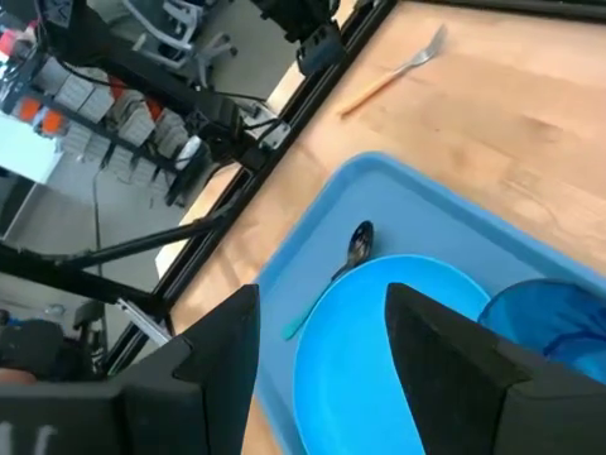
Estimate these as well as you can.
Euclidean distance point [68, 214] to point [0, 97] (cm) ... 216.9
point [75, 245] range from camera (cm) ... 345.0
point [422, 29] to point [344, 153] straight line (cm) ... 21.8
